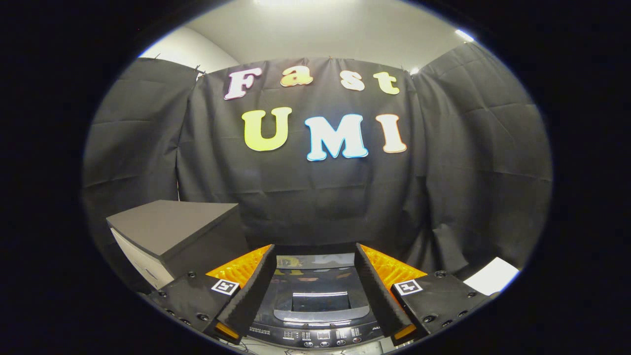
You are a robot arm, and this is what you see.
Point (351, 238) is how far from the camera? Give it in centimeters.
Somewhere near 91.9 cm.

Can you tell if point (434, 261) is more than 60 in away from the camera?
Nope.

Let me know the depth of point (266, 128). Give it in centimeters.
88.5 cm.

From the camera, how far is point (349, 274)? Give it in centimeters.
The depth is 35.8 cm.

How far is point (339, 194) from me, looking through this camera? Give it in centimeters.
89.6 cm or so.

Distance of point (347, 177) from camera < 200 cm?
Yep.

